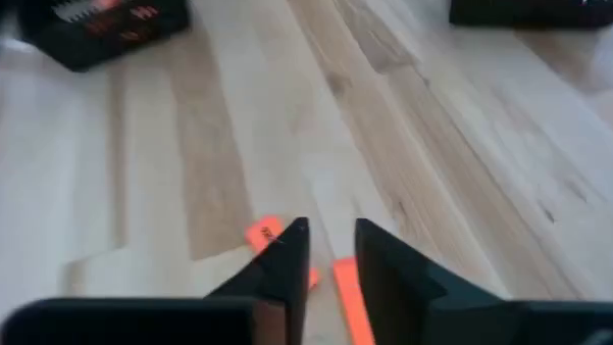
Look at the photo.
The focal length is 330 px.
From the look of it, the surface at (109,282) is 21.4 cm from the camera.
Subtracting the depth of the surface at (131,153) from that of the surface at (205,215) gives -3.6 cm.
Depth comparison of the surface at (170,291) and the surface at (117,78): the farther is the surface at (117,78).
